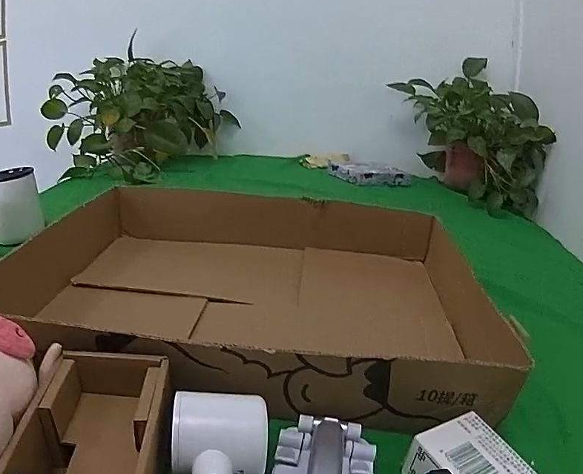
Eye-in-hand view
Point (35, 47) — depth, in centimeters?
132.3
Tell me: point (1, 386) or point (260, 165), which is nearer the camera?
point (1, 386)
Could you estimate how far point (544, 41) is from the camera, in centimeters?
93.5
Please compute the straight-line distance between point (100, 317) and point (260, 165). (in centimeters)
92.0
